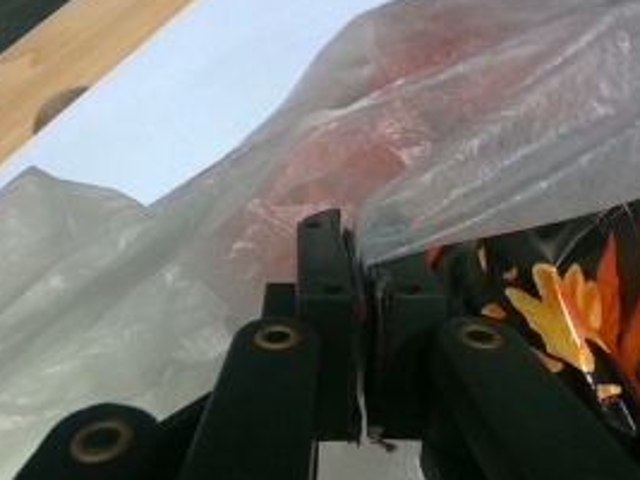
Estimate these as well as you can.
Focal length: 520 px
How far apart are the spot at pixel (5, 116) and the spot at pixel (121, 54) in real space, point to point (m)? about 0.080 m
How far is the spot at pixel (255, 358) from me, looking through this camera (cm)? about 6.7 cm
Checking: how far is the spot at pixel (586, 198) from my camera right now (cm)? about 13.1 cm
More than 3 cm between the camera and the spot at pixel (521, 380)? yes
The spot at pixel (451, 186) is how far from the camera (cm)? about 11.5 cm
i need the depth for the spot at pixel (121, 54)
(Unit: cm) about 32.8 cm
